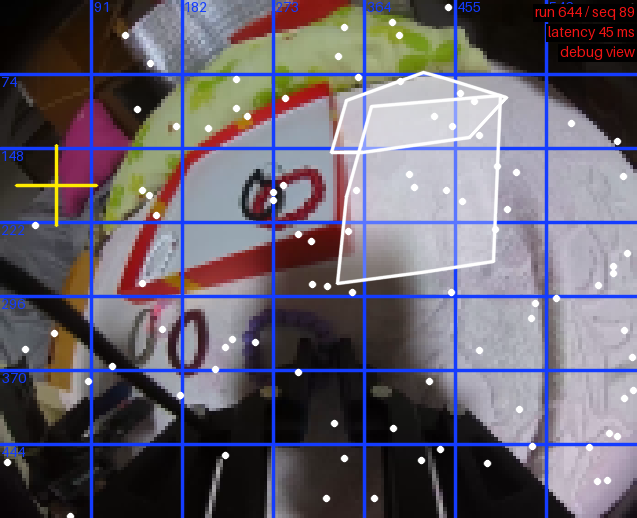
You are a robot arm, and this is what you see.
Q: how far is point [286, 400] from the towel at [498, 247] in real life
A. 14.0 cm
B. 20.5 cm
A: A
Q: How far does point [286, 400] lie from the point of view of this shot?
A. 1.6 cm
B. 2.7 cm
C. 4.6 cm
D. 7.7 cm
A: D
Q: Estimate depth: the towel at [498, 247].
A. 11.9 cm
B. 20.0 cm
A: A
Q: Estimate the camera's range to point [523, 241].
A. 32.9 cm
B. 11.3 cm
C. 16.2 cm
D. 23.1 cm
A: B
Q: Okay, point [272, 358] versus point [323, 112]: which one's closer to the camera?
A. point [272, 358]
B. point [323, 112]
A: A
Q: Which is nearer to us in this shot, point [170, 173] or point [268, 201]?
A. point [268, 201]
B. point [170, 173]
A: A
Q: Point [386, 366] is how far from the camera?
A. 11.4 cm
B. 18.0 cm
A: A
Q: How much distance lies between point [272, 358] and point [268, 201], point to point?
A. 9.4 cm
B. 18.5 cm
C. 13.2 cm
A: C
